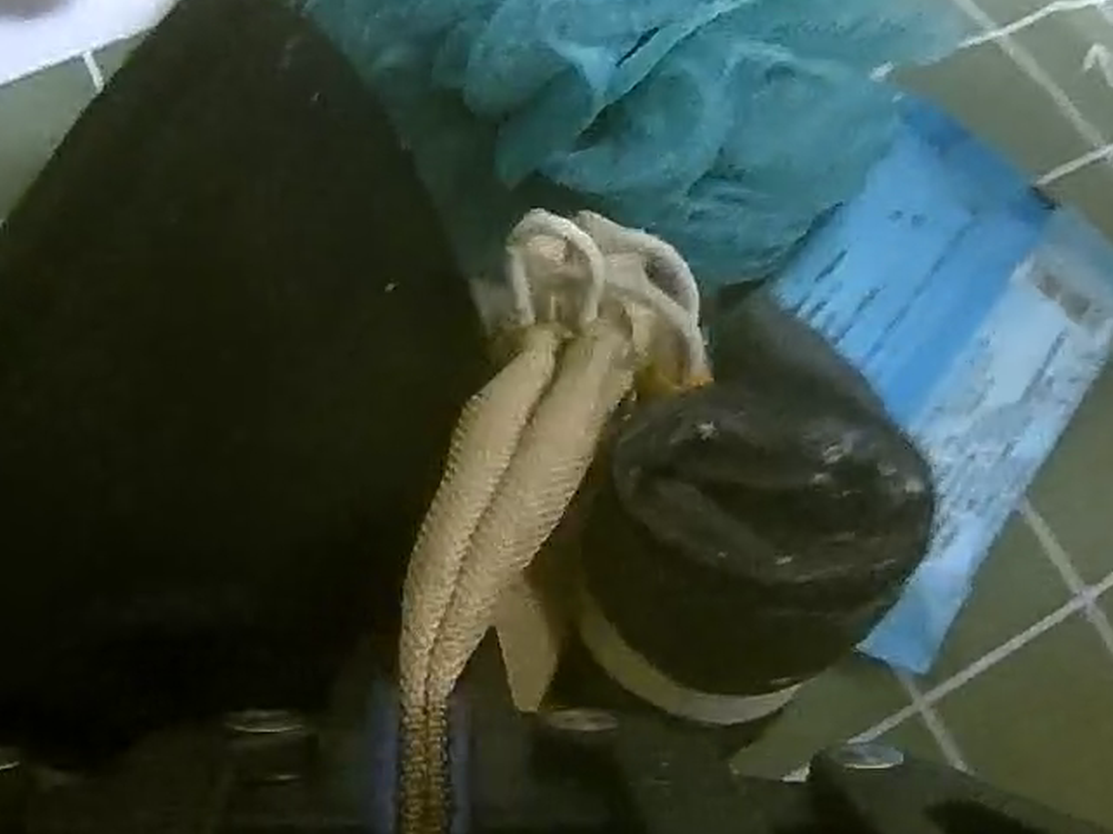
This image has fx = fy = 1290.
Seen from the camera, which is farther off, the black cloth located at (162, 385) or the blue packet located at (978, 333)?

The blue packet.

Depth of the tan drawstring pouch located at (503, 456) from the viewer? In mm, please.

The camera is 151 millimeters from the tan drawstring pouch located at (503, 456).

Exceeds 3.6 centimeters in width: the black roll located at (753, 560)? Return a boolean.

true

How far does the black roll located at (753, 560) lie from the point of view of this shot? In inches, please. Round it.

Somewhere near 6 inches.

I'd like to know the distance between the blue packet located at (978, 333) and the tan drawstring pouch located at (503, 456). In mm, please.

approx 151 millimeters

